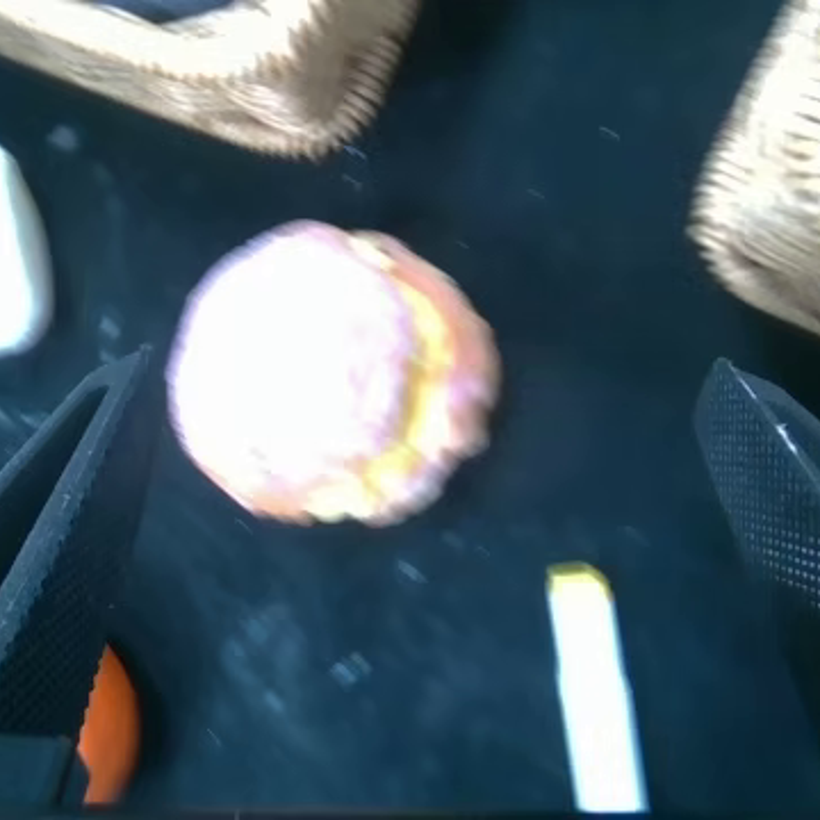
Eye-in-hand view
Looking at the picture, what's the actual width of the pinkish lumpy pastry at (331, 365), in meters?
About 0.076 meters across.

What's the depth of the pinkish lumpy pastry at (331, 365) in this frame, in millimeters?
About 155 millimeters.

